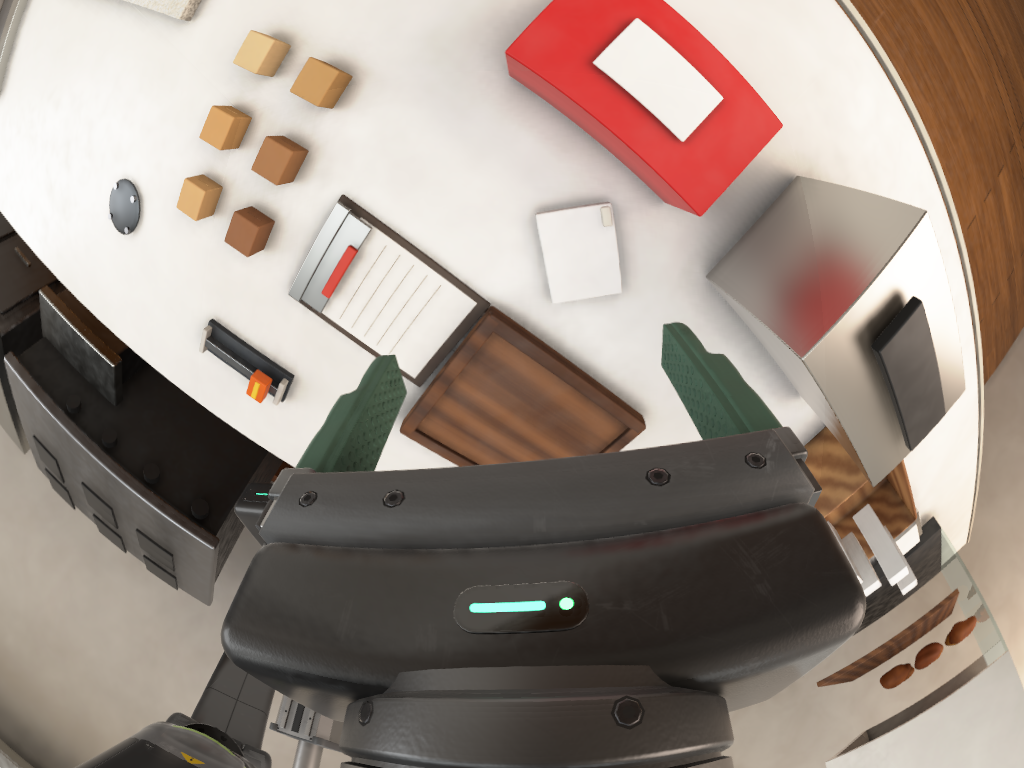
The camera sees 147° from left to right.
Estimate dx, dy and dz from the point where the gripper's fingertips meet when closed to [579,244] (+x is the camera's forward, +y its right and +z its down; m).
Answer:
(0.206, 0.058, -0.126)

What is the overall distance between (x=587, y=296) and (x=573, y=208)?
3.62 inches

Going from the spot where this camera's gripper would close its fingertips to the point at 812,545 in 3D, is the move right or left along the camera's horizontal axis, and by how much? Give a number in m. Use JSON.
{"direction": "right", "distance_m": 0.041}

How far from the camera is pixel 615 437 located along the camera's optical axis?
0.491 meters

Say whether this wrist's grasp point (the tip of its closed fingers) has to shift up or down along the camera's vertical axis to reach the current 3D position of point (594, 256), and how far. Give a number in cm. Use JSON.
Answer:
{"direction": "up", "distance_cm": 11.6}

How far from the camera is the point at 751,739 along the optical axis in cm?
170.6

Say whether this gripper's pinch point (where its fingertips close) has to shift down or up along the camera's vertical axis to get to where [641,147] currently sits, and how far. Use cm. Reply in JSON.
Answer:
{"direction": "up", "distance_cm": 16.8}

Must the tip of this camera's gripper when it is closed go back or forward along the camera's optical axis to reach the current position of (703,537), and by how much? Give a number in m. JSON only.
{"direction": "back", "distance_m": 0.109}

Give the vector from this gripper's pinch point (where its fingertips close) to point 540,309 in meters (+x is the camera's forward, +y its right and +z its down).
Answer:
(0.260, 0.023, -0.070)

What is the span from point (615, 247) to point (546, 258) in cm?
7.0

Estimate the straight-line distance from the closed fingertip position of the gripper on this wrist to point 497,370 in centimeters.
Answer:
28.1

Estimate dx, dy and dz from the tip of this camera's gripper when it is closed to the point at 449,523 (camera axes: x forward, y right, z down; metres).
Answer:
(-0.097, -0.018, 0.035)

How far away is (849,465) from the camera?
1.408ft

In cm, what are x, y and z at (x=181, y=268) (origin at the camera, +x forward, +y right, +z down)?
(39.1, -44.4, -15.5)

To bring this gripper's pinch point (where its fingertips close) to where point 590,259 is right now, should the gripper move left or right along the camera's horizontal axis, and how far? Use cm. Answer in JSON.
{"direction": "right", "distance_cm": 7.0}

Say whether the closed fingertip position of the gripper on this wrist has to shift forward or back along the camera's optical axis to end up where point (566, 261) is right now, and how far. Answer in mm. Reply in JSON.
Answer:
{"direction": "forward", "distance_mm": 216}

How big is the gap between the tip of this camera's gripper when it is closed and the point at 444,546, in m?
0.108

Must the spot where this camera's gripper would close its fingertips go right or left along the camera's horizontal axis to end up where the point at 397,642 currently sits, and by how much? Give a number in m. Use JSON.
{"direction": "left", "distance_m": 0.024}

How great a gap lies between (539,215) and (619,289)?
112 millimetres

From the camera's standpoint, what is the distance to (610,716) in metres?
0.031
